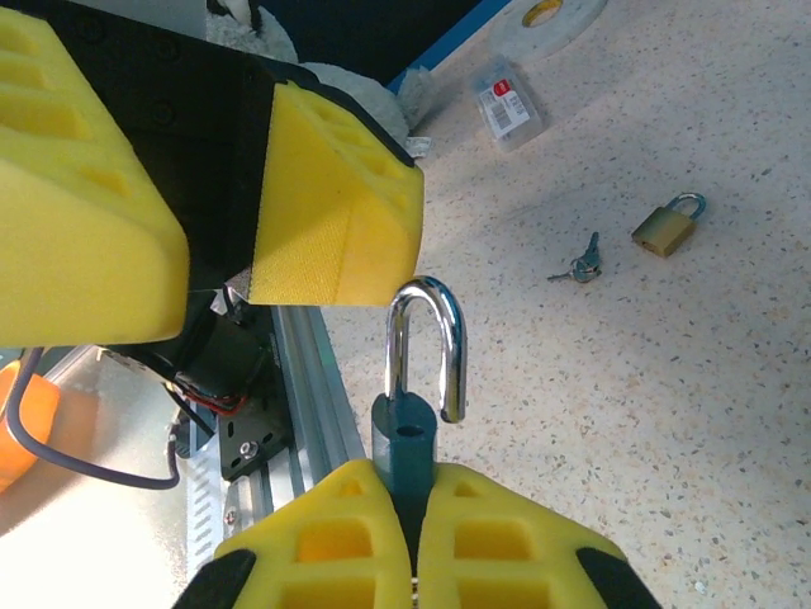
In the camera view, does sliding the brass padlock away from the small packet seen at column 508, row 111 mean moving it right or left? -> Right.
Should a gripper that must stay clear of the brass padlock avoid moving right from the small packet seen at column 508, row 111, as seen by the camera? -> Yes.
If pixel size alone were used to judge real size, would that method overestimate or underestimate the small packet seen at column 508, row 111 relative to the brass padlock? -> Underestimate.
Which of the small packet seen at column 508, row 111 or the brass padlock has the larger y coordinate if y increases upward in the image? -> The small packet.
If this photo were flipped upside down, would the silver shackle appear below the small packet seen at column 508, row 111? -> No.
